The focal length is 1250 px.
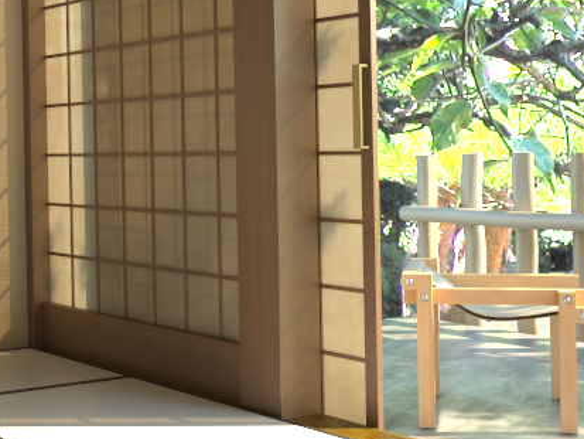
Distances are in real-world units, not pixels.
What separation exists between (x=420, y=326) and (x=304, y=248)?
23.4 inches

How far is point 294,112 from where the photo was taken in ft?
15.4

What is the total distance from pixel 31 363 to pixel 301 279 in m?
1.72

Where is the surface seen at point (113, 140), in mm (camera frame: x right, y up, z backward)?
(-826, 363, -5770)

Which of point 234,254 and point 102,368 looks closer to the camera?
point 234,254

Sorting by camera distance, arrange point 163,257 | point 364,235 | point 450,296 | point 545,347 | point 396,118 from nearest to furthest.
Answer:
point 364,235 < point 450,296 < point 163,257 < point 545,347 < point 396,118

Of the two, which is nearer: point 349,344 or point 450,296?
point 349,344

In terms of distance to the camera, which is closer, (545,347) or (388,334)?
(545,347)

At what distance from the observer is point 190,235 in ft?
17.4

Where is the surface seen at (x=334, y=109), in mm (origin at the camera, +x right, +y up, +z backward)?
(156, 408, -4695)

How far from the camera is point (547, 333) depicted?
8100 mm

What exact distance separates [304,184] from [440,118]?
6.02 metres

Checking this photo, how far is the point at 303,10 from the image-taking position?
15.4ft

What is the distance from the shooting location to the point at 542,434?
195 inches

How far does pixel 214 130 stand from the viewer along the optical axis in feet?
16.8

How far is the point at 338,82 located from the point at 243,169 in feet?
1.63

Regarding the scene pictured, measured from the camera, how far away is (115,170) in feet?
18.9

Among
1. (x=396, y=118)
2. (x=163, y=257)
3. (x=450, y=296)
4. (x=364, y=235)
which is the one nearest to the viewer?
(x=364, y=235)

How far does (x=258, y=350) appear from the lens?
4805 millimetres

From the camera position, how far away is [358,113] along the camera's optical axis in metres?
4.51

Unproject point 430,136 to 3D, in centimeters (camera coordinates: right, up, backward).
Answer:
(114, 70, -1064)

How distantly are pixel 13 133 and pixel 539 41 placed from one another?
17.6ft

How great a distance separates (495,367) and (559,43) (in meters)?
4.56
